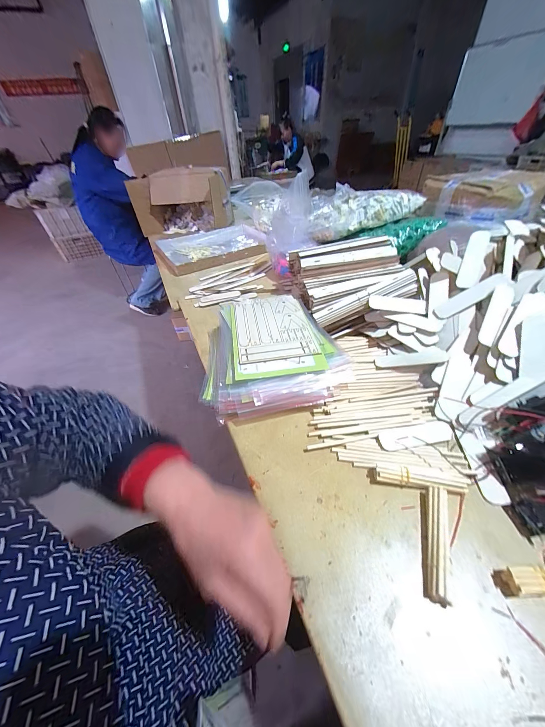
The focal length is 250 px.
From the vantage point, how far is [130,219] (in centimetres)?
153.7

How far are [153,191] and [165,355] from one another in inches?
35.74

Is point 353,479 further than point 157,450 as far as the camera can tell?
Yes

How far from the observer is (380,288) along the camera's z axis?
1.545ft

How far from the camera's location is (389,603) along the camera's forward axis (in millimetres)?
236

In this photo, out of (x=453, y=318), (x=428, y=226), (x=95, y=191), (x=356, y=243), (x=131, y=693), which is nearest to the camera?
(x=131, y=693)

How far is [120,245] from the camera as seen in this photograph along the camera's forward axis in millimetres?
1677

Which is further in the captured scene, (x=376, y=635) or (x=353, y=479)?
(x=353, y=479)

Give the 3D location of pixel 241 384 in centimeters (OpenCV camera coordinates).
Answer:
(-4.6, 3.1, 37.3)

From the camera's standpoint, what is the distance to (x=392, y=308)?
0.461 metres

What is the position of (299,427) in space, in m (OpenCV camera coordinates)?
(0.040, 0.096, 0.381)

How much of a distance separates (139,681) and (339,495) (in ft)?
0.926

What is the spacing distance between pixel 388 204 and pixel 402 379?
57.2 centimetres

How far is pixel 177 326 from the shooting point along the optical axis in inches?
65.05

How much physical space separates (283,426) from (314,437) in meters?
0.048

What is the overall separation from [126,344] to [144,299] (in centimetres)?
39.4

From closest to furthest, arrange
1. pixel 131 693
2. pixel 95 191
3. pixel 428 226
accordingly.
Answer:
1. pixel 131 693
2. pixel 428 226
3. pixel 95 191

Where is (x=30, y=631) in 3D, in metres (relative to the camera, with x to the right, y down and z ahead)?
(-0.133, 0.147, 0.139)

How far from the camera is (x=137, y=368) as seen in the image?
5.250ft

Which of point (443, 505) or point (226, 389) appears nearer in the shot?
point (443, 505)

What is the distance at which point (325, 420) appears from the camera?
37.7cm

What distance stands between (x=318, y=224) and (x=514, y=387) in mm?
590

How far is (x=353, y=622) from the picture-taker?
228 mm
